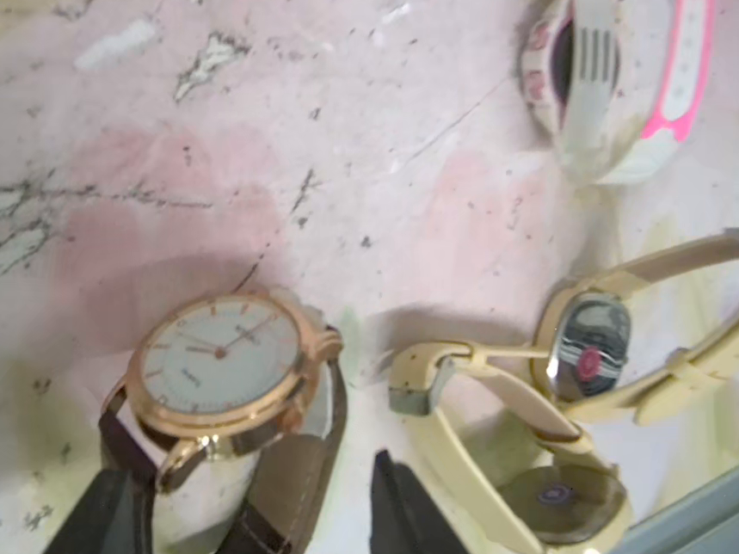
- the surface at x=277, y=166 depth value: 13.9 cm
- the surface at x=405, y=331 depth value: 17.4 cm
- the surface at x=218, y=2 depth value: 12.2 cm
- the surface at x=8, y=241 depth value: 10.9 cm
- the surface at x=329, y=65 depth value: 14.1 cm
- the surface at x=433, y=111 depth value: 16.2 cm
